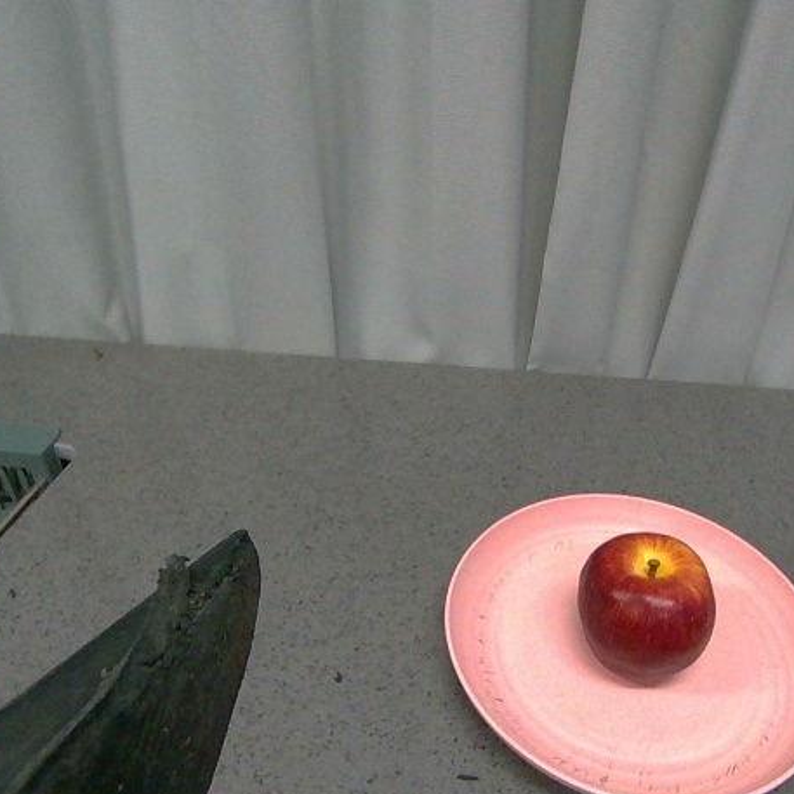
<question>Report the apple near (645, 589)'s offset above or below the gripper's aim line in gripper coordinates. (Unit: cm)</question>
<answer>19.5 centimeters down.</answer>
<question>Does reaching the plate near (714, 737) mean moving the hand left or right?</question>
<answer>Right.</answer>
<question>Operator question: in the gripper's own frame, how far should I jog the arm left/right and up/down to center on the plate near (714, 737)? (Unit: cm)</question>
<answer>12.1 centimeters right and 27.0 centimeters down.</answer>
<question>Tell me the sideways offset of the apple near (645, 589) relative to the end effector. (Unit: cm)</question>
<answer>8.1 centimeters right.</answer>
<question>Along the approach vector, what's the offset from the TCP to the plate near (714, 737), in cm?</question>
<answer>16.3 centimeters.</answer>
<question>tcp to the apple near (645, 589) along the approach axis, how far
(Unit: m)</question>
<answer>0.200 meters.</answer>
